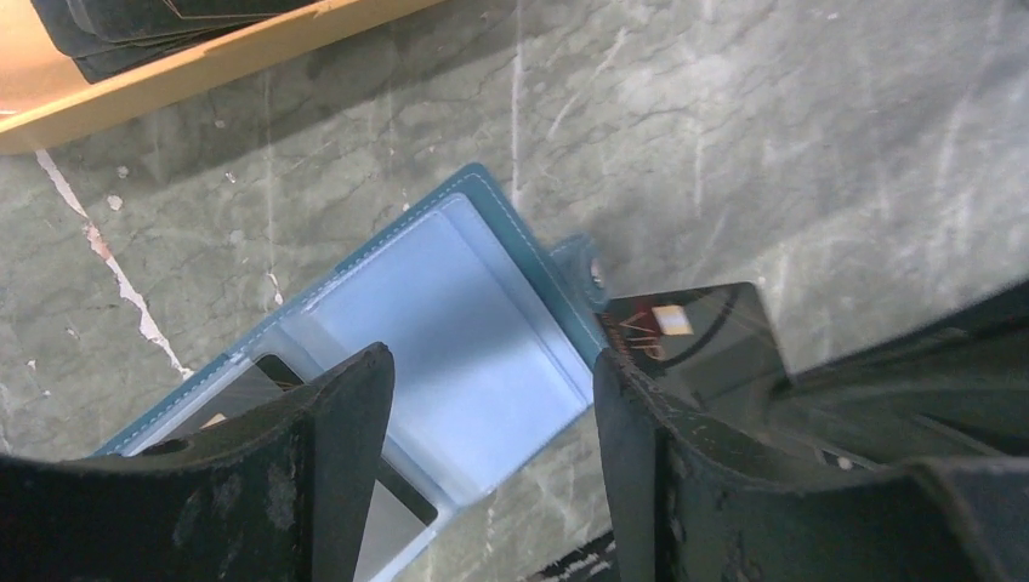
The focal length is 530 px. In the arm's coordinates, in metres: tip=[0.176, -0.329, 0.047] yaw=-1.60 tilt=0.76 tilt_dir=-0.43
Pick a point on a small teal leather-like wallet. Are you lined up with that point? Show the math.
Small teal leather-like wallet: at (483, 318)
Where the gripper would land, going straight down: (464, 330)
Offset right in the picture ≈ 0.006 m
Offset up in the picture ≈ 0.004 m
Picture right, in the arm's axes = (cos(yaw), sin(yaw)) = (cos(-1.60), sin(-1.60)) = (-0.029, -1.000)
Picture up, in the arm's axes = (-sin(yaw), cos(yaw)) = (1.000, -0.029)
Move = offset right × picture right + offset up × picture up = 0.006 × (-0.029, -1.000) + 0.004 × (1.000, -0.029) = (0.004, -0.006) m
New position = tip + move = (0.176, -0.329) + (0.004, -0.006) = (0.180, -0.335) m
Distance to move = √(0.004² + (-0.006)²) = 0.007 m
Lined up (within 0.02 m)? 0.007 < 0.02, so yes
